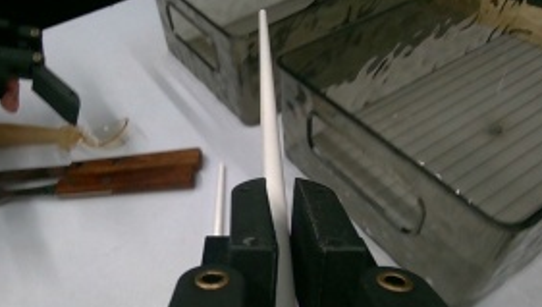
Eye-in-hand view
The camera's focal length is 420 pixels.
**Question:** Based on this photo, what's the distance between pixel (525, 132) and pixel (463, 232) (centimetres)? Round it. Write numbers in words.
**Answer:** Sixteen centimetres

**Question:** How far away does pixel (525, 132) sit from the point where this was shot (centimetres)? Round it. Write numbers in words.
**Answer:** Thirty centimetres

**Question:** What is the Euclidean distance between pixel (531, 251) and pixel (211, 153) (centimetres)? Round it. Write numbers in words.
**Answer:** Twenty centimetres

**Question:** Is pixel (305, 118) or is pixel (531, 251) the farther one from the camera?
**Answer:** Pixel (305, 118)

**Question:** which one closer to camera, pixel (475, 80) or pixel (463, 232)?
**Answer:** Pixel (463, 232)

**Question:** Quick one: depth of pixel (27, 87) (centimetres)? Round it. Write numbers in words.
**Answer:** Thirty-nine centimetres

